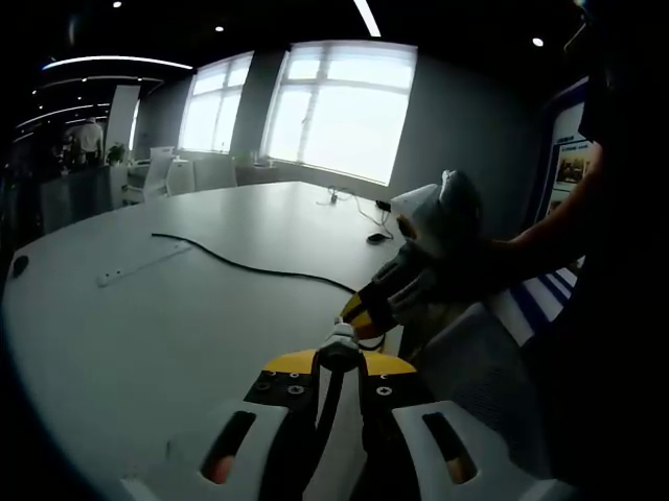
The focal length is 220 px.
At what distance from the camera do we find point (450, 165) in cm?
187.8

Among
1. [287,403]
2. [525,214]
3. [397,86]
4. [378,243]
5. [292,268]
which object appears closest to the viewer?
[287,403]

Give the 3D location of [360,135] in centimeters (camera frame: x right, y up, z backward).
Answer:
(25.2, 135.3, -228.2)

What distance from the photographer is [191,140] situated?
132.86 inches

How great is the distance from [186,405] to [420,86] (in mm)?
2719

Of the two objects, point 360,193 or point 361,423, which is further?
point 360,193

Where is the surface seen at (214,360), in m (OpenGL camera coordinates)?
(-0.179, -0.157, -0.258)

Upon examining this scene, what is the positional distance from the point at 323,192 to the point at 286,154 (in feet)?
4.564

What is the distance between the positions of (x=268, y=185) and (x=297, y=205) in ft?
1.880

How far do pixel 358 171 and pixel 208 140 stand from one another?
2.977 m

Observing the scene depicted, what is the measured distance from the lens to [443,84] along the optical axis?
5.312 ft

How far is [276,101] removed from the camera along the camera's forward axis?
2549mm

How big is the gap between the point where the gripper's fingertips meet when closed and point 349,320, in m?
0.123

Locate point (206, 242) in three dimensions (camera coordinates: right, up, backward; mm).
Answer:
(-388, 30, -570)

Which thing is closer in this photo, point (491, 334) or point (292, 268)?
point (491, 334)

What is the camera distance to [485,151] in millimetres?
1671

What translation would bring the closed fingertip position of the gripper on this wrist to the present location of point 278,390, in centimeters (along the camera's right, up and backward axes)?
(-2.6, 0.5, 4.4)

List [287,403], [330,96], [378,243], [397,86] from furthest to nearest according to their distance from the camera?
[330,96], [397,86], [378,243], [287,403]

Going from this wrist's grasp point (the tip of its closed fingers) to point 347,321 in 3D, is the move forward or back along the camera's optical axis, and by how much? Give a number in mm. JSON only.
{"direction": "forward", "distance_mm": 121}

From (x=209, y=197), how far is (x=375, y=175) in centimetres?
183.5

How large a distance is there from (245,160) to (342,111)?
1511 millimetres

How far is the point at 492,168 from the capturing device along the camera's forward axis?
5.528 ft

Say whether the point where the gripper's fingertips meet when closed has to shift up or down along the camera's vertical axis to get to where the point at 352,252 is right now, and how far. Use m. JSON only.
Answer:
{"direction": "up", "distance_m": 0.061}

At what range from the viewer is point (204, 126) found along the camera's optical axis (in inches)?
124.79

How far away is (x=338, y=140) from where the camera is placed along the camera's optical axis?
240.2cm

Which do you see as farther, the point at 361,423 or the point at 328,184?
the point at 328,184

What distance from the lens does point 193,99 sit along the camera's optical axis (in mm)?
3125
